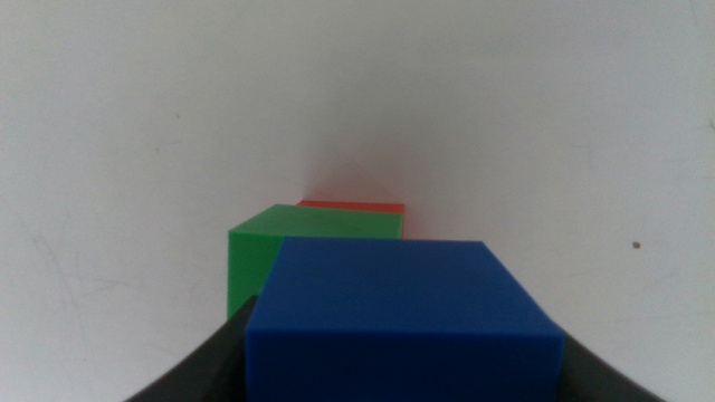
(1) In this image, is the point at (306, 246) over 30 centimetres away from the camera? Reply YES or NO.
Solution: NO
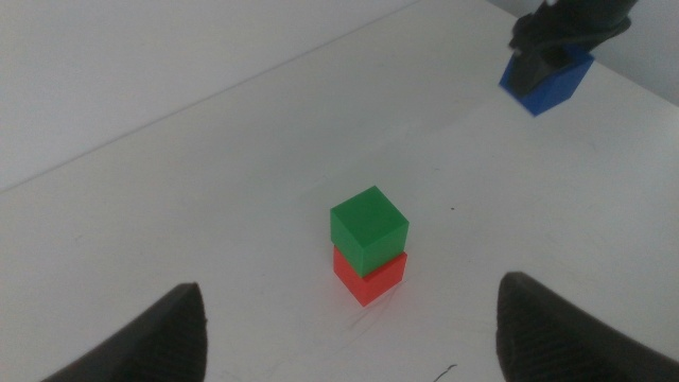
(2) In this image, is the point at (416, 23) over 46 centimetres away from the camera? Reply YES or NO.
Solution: YES
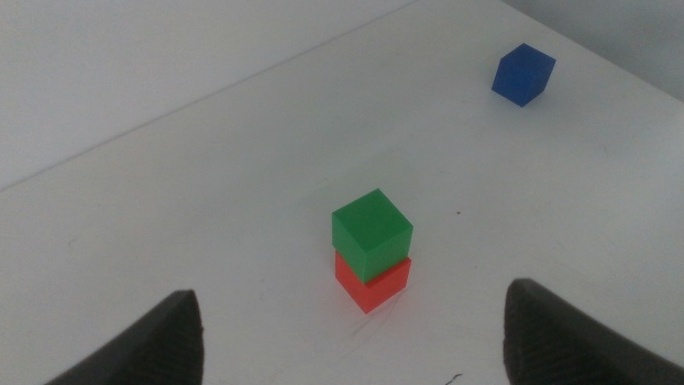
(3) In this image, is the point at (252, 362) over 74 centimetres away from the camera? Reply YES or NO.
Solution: NO
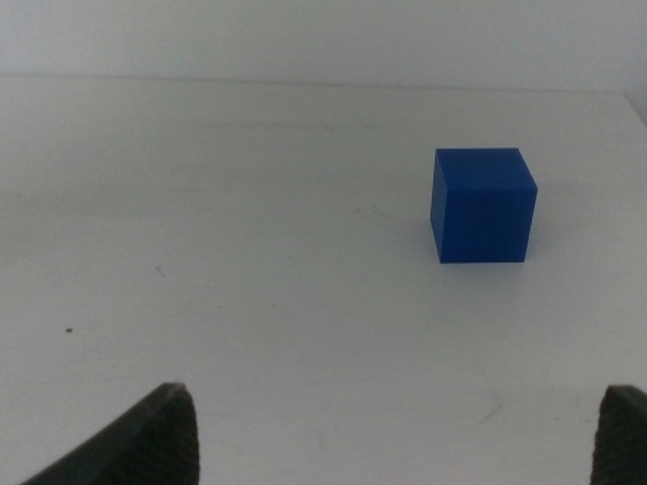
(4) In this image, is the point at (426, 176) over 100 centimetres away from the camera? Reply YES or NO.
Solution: NO
